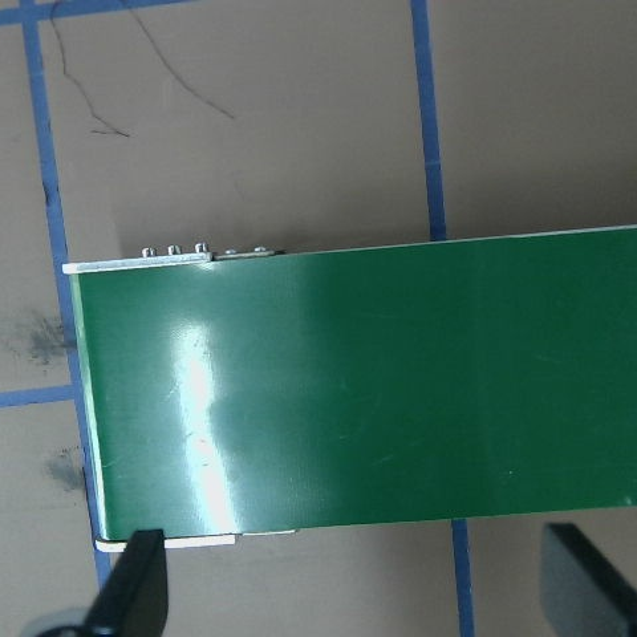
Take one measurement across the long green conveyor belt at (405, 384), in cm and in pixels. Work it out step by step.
Physical size: about 14.9 cm
Opposite edges: (393, 247), (417, 520)
Size in the image = sqrt((417 - 393)^2 + (520 - 247)^2) = 274 px
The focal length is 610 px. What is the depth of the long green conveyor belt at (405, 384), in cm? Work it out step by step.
Depth = focal length * physical size / size in the image = 610 * 14.9 / 274 = 33.2 cm
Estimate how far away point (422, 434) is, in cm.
33.1
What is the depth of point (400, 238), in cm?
38.8
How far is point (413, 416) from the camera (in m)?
0.330
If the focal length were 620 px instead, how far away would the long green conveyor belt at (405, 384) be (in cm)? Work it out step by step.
Depth = focal length * physical size / size in the image = 620 * 14.9 / 274 = 33.7 cm
